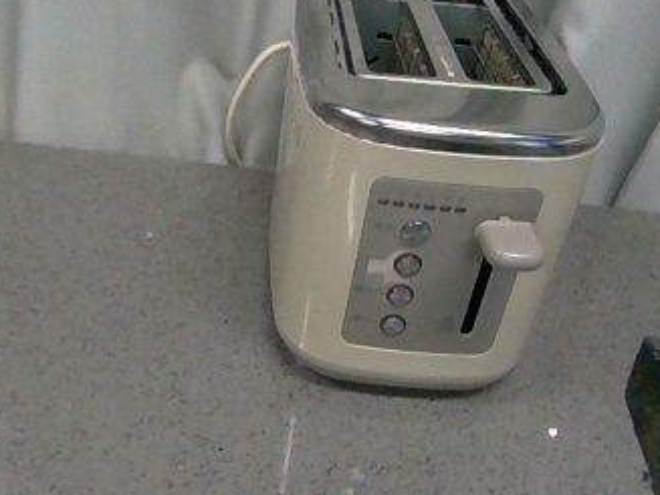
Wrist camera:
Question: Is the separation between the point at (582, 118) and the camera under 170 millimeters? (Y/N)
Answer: N

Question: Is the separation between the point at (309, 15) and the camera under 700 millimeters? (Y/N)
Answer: Y

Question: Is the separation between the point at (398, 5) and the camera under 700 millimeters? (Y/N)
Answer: Y

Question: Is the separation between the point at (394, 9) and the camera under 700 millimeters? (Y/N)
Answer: Y

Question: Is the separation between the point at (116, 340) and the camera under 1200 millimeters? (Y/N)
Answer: Y

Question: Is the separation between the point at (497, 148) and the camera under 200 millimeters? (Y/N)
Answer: N

